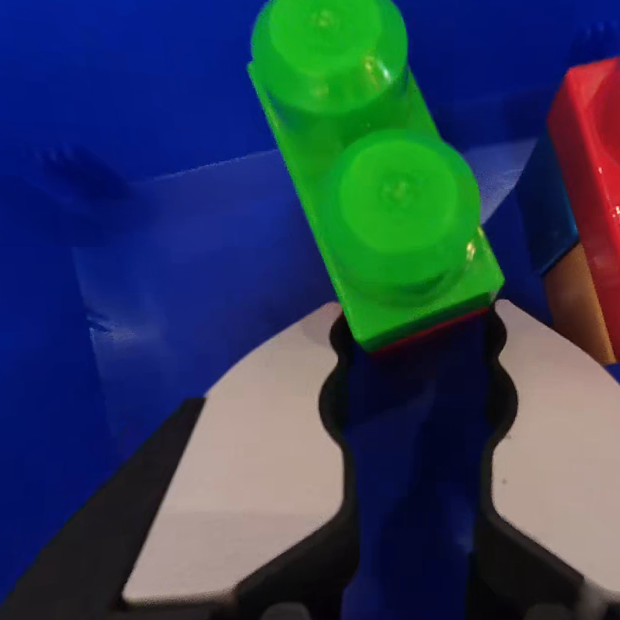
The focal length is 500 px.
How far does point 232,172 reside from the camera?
0.174 metres

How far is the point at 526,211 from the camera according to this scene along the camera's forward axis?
0.481 feet

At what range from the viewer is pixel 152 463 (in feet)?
0.281

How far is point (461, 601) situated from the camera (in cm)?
13.5

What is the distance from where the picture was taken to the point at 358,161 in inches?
3.23

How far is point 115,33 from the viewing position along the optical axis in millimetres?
128

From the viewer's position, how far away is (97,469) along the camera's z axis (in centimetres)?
15.5
